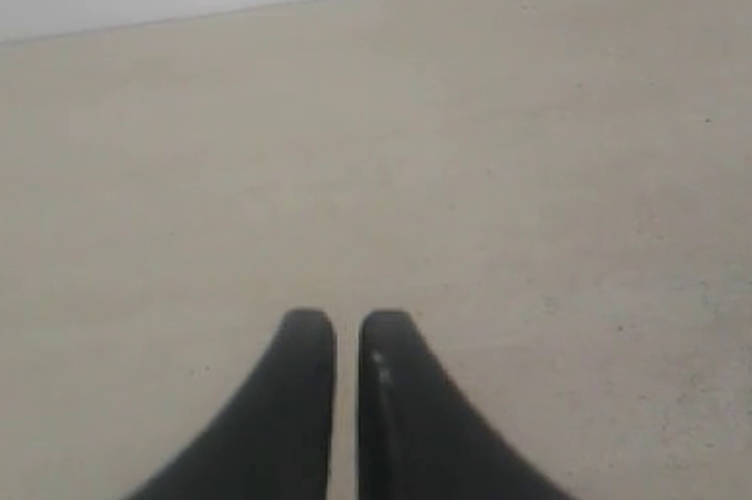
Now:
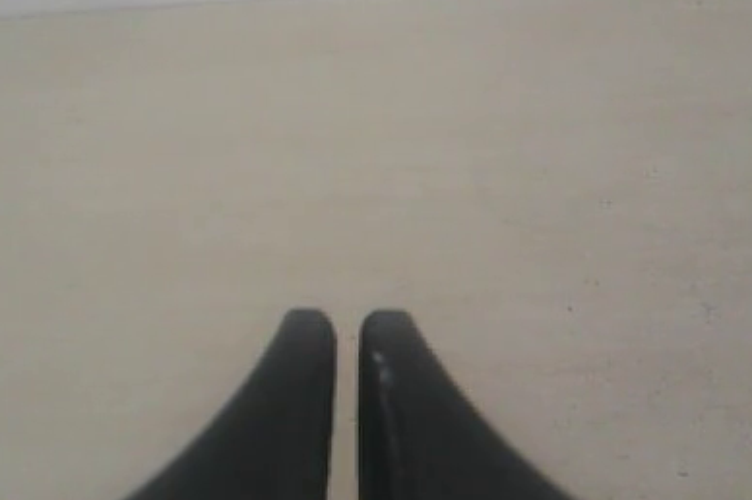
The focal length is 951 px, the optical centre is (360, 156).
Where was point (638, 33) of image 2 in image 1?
[469, 40]
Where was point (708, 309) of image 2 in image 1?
[547, 300]
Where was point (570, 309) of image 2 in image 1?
[418, 315]
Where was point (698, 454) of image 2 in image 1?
[545, 443]
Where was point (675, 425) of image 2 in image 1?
[522, 417]
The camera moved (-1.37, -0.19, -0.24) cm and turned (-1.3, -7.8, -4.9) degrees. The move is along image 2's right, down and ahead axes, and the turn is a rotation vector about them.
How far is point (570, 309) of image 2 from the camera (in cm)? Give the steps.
Same point in image 1: (418, 315)
Lens distortion: small
Corrected for the turn = (418, 315) rotated by (1.3, 7.8, 4.9) degrees = (536, 305)
Shift in x = 536 - 570 = -34 px
Pixels from centre = 536 - 360 = 176 px
Depth = (focal length × move right - pixels from centre × move ahead) / shift = (951 × (-1.37) - 176 × (-0.24)) / (-34) = (-1302.87 - (-42.24)) / (-34) = -1260.63 / (-34) = 37.1 cm
